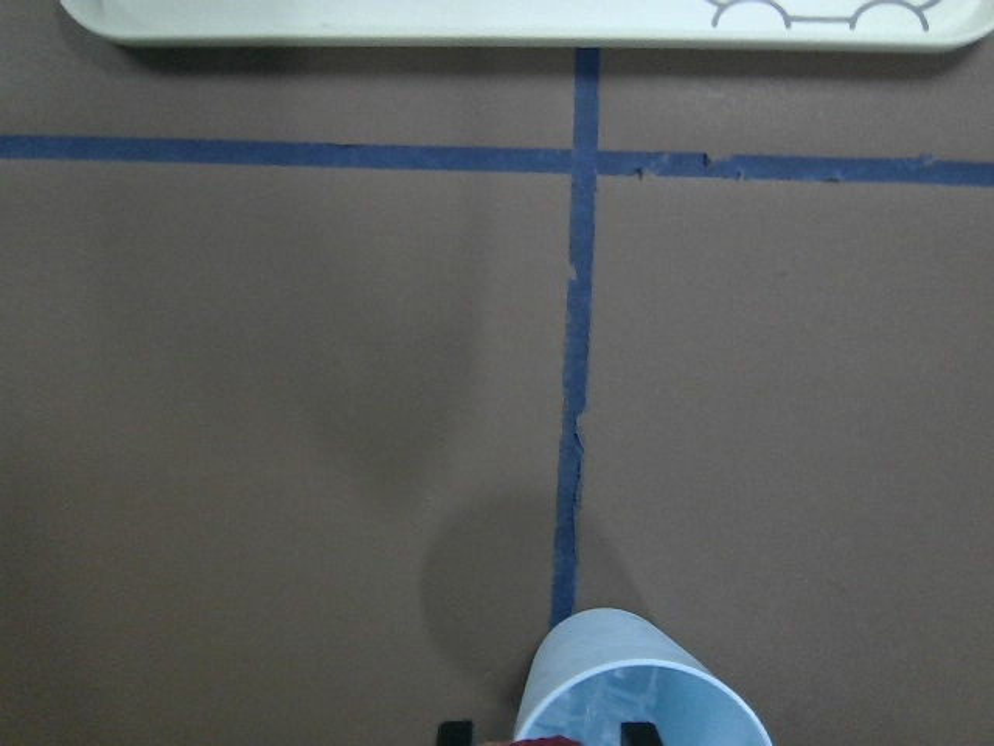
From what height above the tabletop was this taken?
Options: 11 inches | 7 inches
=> 11 inches
